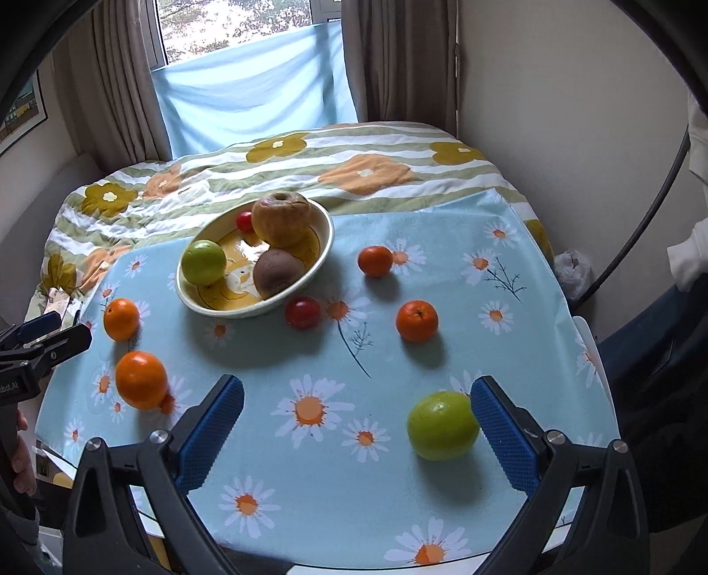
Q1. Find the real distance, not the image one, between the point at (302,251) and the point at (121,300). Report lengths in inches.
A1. Around 10.0 in.

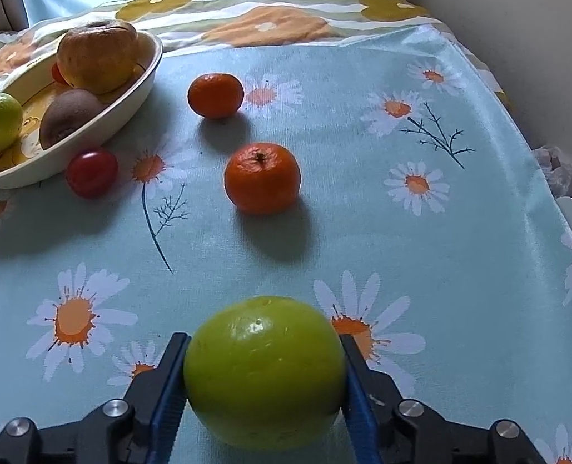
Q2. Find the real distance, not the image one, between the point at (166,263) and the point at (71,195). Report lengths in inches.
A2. Around 3.7 in.

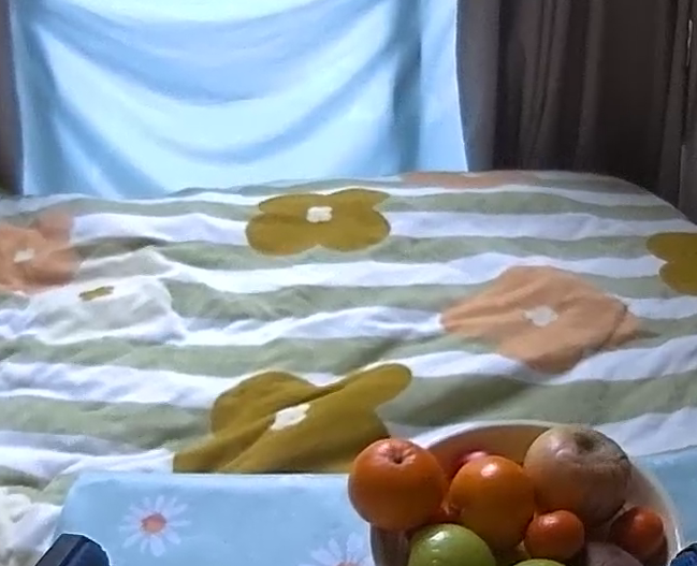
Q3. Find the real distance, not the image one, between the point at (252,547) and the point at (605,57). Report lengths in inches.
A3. Around 55.5 in.

